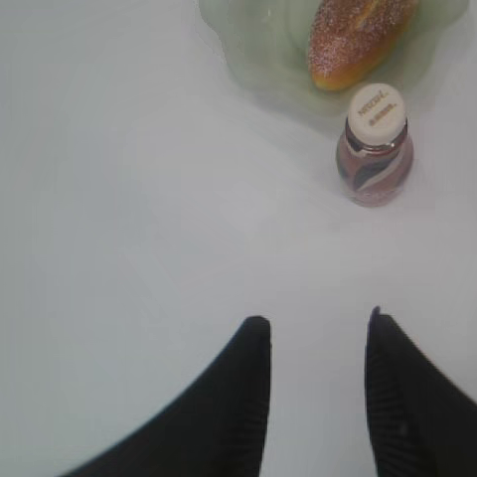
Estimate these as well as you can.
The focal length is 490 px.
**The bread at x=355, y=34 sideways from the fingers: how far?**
Best guess: 32 mm to the right.

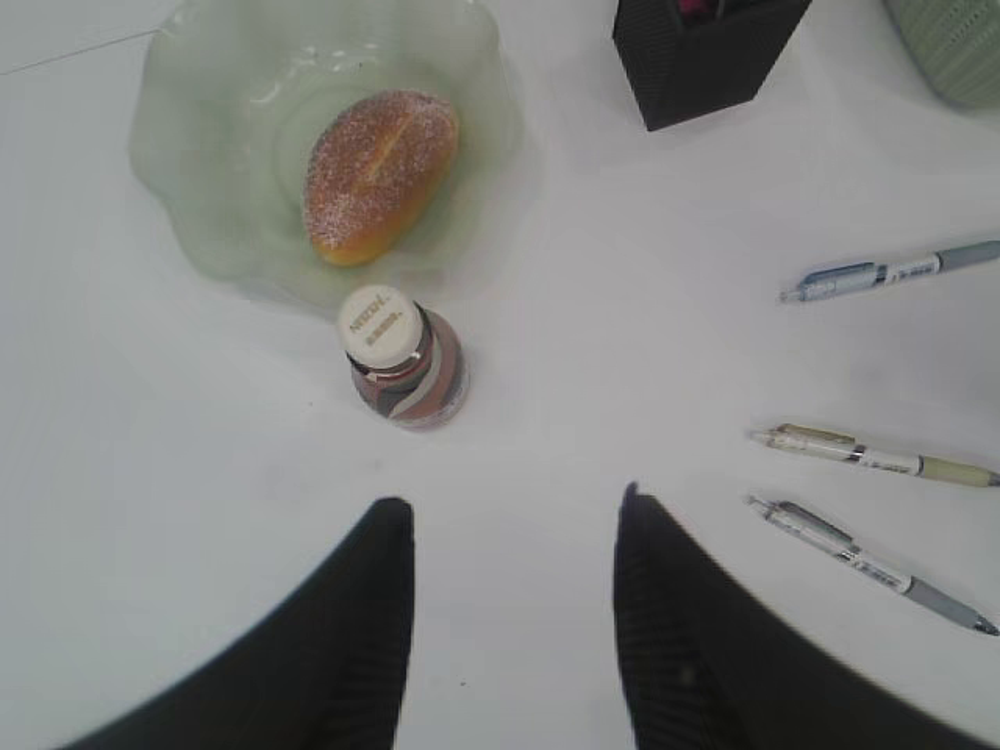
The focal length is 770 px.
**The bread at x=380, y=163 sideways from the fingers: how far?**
Best guess: 69 mm to the left.

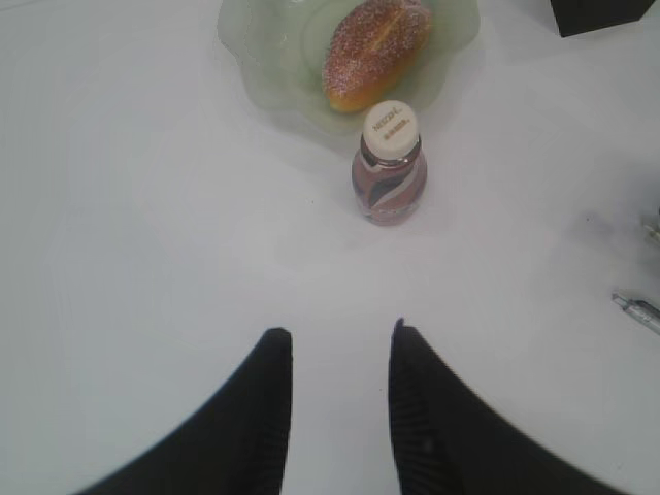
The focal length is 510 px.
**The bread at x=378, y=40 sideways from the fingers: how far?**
Best guess: 34 mm to the right.

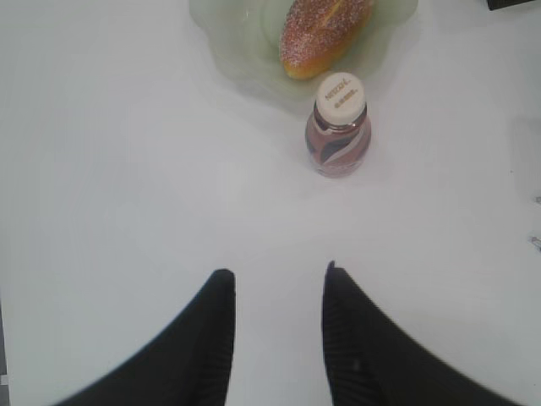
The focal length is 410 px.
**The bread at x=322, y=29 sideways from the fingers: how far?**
Best guess: 43 mm to the right.

